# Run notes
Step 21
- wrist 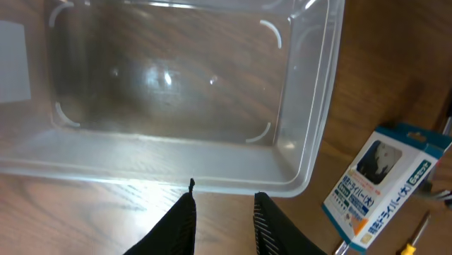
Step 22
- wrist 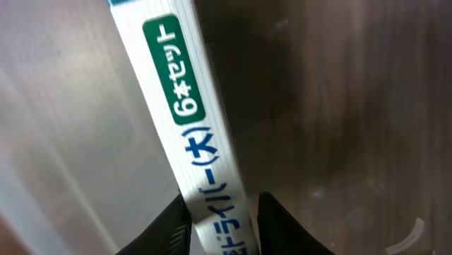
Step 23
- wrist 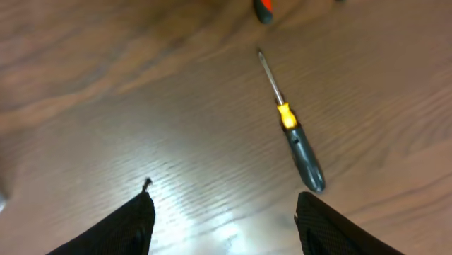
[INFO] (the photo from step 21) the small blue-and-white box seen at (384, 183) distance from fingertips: 9 inches
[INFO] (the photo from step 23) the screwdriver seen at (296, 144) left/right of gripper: right
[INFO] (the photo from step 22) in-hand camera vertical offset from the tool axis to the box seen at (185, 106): up by 2 inches
